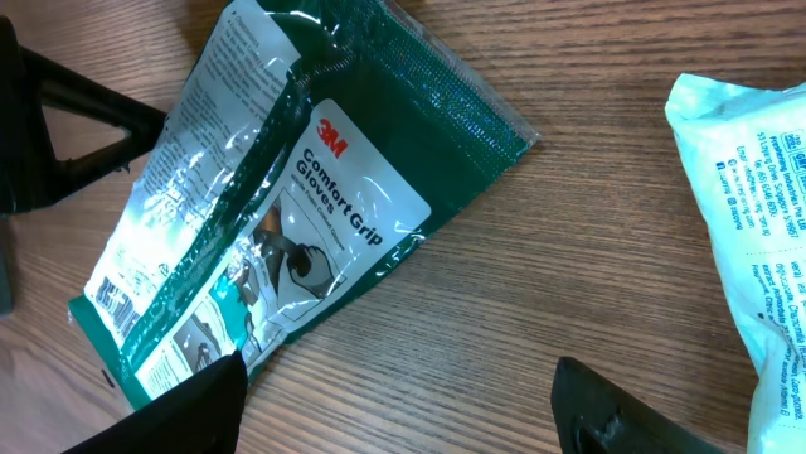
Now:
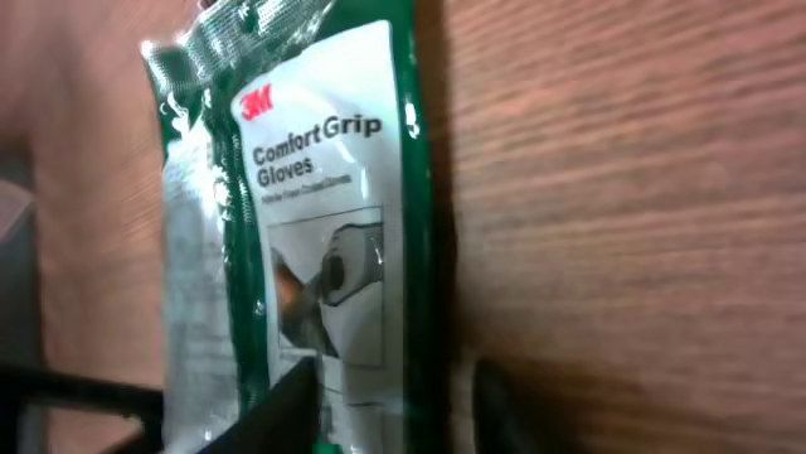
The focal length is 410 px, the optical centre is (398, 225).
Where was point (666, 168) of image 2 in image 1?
[530, 100]
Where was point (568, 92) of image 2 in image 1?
[489, 40]
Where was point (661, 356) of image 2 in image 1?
[506, 203]
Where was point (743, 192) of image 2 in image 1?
[561, 120]
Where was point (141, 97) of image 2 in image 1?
out of view
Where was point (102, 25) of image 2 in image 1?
out of view
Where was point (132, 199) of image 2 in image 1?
[111, 47]
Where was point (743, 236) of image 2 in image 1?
[556, 144]
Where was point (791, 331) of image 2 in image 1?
[563, 193]
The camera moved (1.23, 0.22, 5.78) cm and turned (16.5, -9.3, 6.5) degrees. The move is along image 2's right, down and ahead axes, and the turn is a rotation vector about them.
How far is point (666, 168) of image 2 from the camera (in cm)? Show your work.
In image 1: (530, 100)
Lens distortion: small
With the camera's turn undone = (530, 100) rotated by (-16.5, 9.3, -6.5) degrees = (590, 200)
Disparity in x = 590 - 666 = -76 px
Pixels from centre = 590 - 398 = 192 px
Depth = (focal length * move right - pixels from centre * move ahead) / disparity = (410 * 1.23 - 192 * 5.78) / (-76) = (504.3 - 1109.76) / (-76) = -605.46 / (-76) = 8.0 cm
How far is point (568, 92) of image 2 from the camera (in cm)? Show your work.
In image 1: (489, 40)
Lens distortion: small
With the camera's turn undone = (489, 40) rotated by (-16.5, 9.3, -6.5) degrees = (536, 152)
Disparity in y = 152 - 92 = 60 px
Pixels from centre = 152 - 225 = -73 px
Depth = (focal length * move down - pixels from centre * move ahead) / disparity = (410 * 0.22 - (-73) * 5.78) / 60 = (90.2 - (-421.94)) / 60 = 512.14 / 60 = 8.5 cm
